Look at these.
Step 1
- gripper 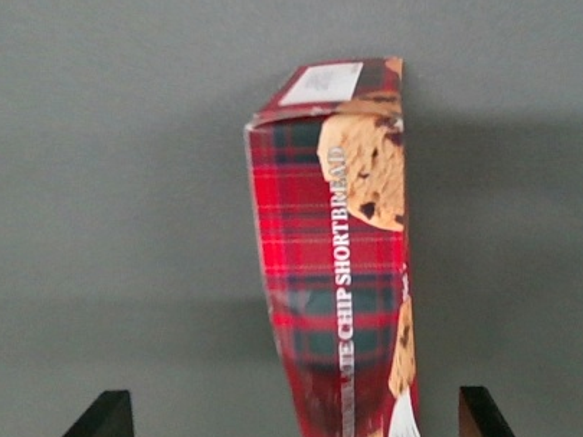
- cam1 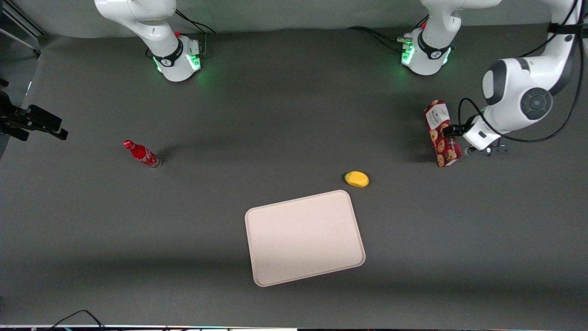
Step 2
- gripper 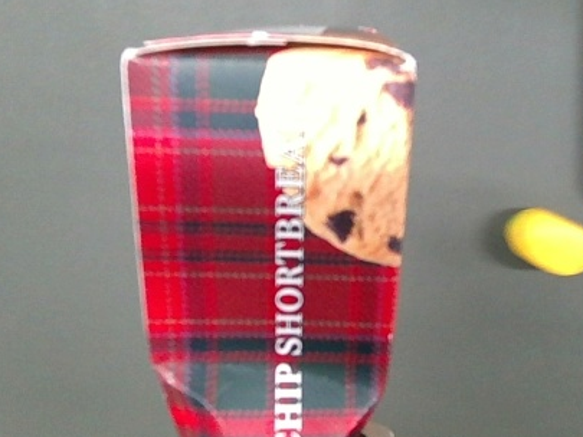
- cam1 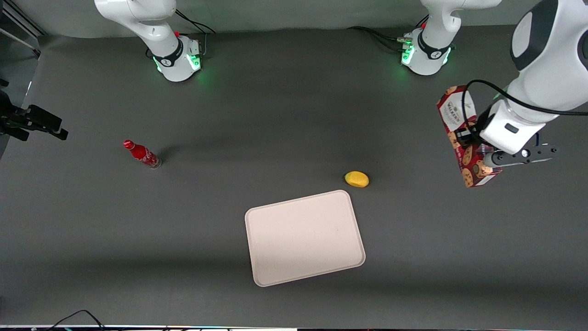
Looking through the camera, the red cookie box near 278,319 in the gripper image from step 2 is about 7.8 cm away.
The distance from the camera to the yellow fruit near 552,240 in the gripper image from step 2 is 46.9 cm.
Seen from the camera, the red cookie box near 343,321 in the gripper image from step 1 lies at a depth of 15.0 cm.
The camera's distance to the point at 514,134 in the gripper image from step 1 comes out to 21.9 cm.
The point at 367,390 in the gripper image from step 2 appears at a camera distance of 8.2 cm.
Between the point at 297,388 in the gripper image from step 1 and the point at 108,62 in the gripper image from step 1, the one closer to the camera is the point at 297,388 in the gripper image from step 1.
